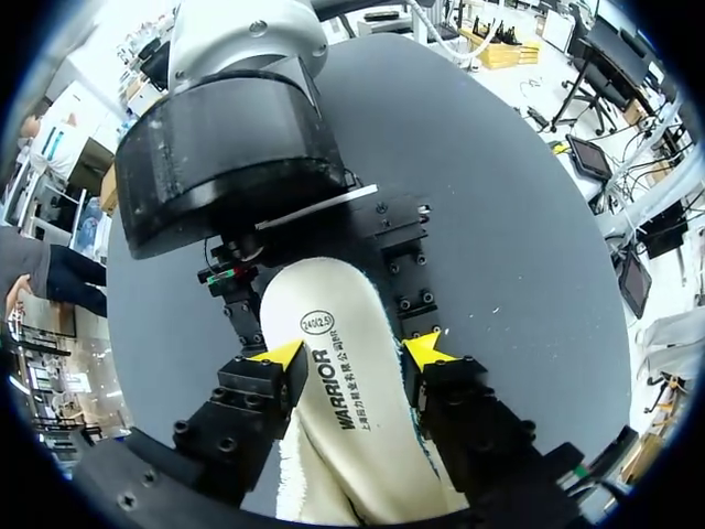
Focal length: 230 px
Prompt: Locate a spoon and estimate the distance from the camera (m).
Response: no spoon visible

Prompt: Find a cream insole and give the pixel.
Response: (336, 386)

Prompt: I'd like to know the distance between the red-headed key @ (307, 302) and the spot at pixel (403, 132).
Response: not visible

